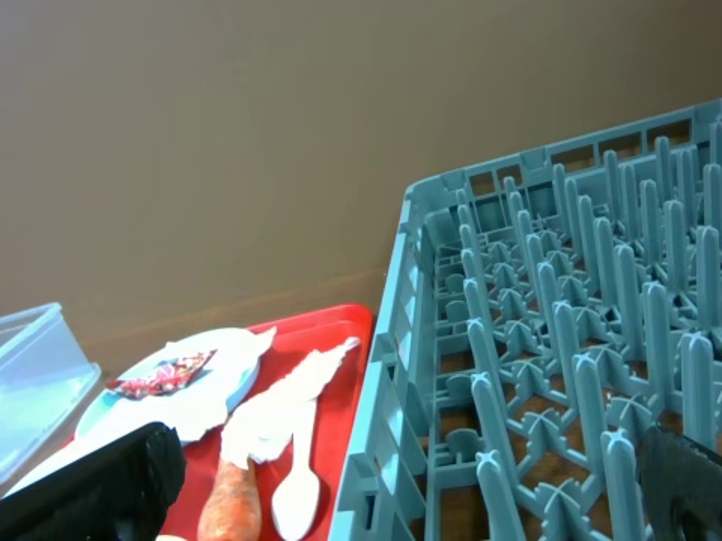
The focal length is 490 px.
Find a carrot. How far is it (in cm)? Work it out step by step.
Pixel: (226, 505)
Edge pixels: (208, 500), (257, 500)
Apparent size = 257 - 208 = 49 px
Physical size ≈ 3.0 cm
Distance from the camera = focal length · physical size / apparent size = 490 · 3.0 / 49 = 30.0 cm
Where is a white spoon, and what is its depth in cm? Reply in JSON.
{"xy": [297, 493], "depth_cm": 33.0}
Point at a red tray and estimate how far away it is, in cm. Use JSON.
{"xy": [319, 329], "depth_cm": 53.7}
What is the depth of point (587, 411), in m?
0.255
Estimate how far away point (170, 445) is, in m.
0.092
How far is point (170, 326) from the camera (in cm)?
67.4
